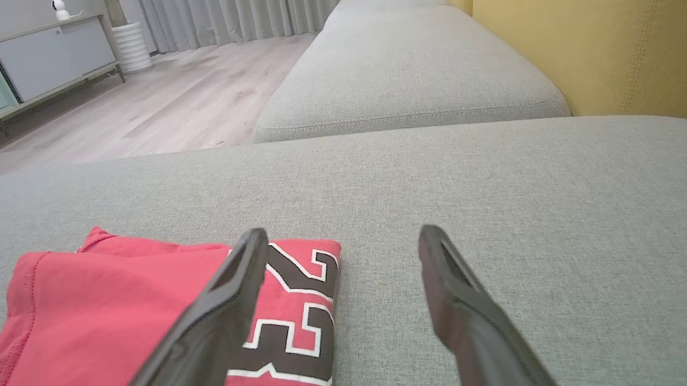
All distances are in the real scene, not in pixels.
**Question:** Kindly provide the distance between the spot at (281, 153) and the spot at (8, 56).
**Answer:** 2387mm

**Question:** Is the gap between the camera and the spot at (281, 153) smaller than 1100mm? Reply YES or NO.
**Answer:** YES

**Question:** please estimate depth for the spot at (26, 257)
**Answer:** 241mm

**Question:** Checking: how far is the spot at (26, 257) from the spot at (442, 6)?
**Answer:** 1469mm

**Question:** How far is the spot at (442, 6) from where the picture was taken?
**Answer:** 1386mm

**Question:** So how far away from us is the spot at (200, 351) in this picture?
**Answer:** 70mm

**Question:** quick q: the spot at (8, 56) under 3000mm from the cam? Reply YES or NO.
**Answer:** YES

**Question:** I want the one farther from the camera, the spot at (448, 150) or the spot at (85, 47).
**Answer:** the spot at (85, 47)

